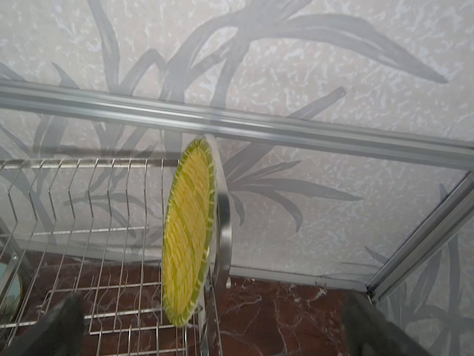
Where should a robot be, right or left of the aluminium frame bar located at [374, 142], to push it away from the side edge of the picture it's nearest? -> Right
Starting from the centre of the picture, which direction leads toward the aluminium frame bar, left or right? -> Right
